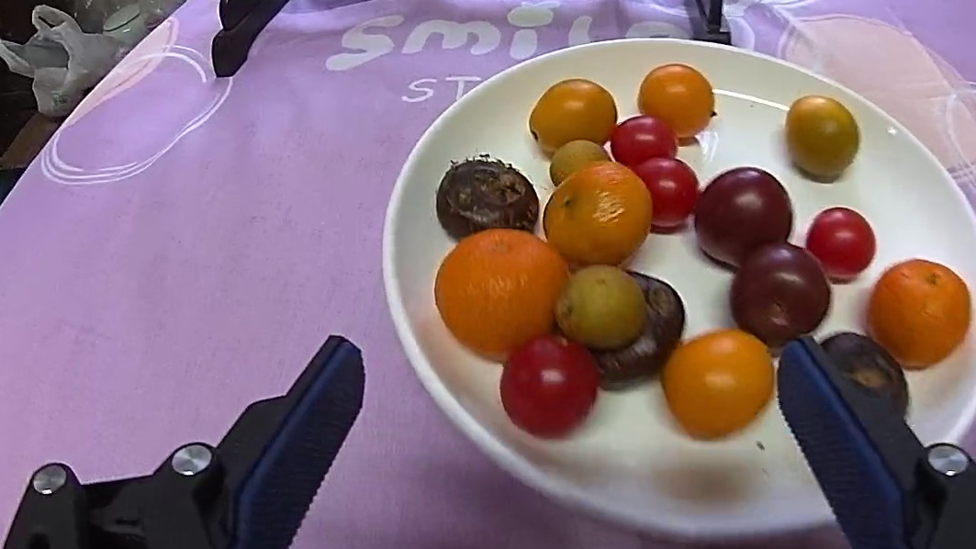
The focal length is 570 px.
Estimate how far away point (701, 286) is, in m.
0.224
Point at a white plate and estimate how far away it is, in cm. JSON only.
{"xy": [631, 469], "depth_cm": 16.5}
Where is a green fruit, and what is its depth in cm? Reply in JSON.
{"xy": [600, 308], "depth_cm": 16.5}
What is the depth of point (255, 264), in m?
0.227
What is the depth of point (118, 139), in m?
0.279
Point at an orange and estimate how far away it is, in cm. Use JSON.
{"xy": [498, 283], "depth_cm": 17.5}
